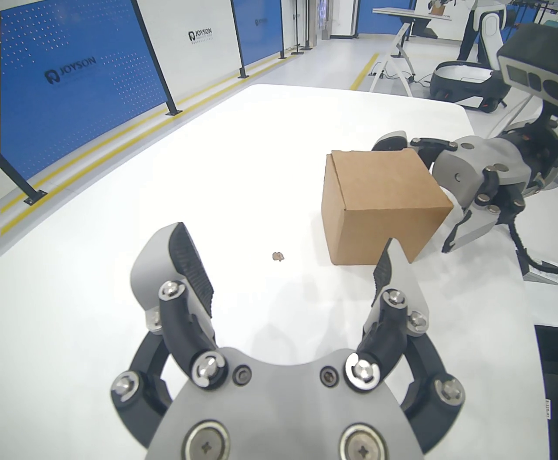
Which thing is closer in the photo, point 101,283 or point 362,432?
point 362,432

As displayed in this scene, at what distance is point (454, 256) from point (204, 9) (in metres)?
3.314

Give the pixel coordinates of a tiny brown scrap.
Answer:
(277, 256)

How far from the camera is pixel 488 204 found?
154mm

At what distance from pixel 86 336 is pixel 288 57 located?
16.340 ft

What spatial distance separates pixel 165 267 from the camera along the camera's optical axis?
3.24 inches

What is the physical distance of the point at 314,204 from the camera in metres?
0.277

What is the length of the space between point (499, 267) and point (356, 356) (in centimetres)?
24.4

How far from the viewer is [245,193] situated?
0.982 feet

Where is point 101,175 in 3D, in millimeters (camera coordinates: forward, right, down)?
(1535, -1407, -423)

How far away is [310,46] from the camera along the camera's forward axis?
4297 mm

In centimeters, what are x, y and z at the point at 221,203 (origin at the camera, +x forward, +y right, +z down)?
(28.7, -8.6, -3.7)

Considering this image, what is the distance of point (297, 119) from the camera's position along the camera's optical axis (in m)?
0.461

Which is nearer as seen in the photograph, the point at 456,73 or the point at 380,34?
the point at 456,73

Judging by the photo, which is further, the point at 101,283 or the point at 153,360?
the point at 101,283

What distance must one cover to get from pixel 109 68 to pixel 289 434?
2.512m

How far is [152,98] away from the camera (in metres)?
1.981

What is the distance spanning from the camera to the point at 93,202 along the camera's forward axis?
303 millimetres
